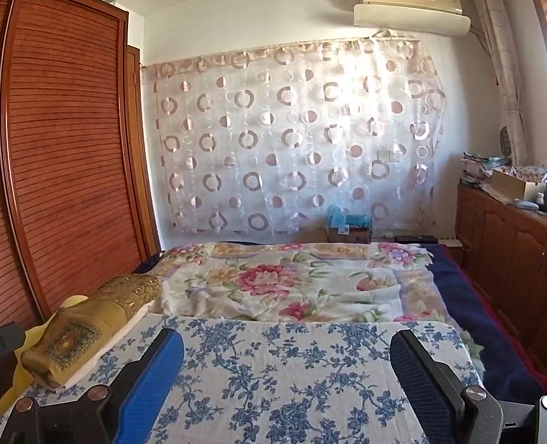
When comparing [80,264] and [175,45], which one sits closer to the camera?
[80,264]

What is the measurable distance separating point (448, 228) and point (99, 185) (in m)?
2.25

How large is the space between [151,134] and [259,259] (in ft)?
4.82

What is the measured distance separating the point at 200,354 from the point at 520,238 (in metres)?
1.59

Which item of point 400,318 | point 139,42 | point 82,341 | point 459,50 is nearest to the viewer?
point 82,341

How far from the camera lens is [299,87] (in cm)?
194.4

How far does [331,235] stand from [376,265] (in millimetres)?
767

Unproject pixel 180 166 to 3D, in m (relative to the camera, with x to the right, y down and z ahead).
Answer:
(-0.721, -0.443, 2.202)

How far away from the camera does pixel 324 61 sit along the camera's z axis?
1868 millimetres

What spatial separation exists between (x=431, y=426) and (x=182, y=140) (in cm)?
231.5

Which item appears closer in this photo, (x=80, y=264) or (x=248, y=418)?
(x=248, y=418)

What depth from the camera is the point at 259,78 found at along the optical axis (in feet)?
6.45

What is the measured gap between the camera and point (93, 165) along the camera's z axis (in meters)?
1.06

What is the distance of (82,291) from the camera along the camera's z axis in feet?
3.13

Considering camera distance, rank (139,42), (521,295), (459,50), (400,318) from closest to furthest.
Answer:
1. (400,318)
2. (521,295)
3. (459,50)
4. (139,42)

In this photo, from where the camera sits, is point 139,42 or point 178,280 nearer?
point 178,280

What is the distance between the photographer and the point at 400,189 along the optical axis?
198.8cm

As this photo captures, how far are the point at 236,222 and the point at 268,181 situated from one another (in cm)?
39.5

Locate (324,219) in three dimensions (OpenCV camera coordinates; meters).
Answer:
(0.372, -0.020, 2.151)

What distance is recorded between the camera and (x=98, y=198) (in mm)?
1096

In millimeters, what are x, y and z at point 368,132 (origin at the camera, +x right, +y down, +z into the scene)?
(653, -637, 1946)

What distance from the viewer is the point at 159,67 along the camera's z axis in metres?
2.03

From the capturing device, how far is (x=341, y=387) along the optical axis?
0.32 metres
